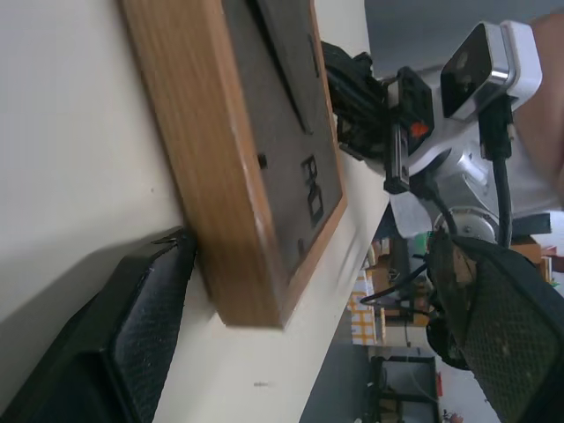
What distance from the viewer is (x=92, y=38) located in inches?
3.14

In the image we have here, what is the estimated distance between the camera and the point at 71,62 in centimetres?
7.5

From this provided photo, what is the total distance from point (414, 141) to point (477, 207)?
0.094 m

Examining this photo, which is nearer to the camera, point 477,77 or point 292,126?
point 292,126

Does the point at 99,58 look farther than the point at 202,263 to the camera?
No

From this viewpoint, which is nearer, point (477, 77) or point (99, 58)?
point (99, 58)

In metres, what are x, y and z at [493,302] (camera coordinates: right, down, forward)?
(0.044, 0.019, 0.072)

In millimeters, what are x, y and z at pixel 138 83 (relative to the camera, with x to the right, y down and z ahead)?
(-38, -35, 93)

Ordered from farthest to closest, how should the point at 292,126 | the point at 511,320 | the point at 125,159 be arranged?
the point at 292,126, the point at 125,159, the point at 511,320

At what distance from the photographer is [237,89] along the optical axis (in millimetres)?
86

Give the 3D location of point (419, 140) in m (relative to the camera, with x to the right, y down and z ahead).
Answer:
(0.087, -0.046, 0.221)

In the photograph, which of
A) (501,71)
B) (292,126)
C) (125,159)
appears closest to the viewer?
(125,159)

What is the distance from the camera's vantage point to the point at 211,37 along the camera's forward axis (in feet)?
0.258

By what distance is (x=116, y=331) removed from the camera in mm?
57

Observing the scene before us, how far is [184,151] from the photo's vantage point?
0.091 meters

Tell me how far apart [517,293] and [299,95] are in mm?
99

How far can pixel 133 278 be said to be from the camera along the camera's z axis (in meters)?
0.066

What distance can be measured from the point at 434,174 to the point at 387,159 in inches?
3.21

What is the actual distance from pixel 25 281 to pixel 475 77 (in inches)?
8.67

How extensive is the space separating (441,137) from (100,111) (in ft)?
0.667

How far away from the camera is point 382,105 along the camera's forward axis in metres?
0.221

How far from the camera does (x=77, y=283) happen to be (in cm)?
7.6
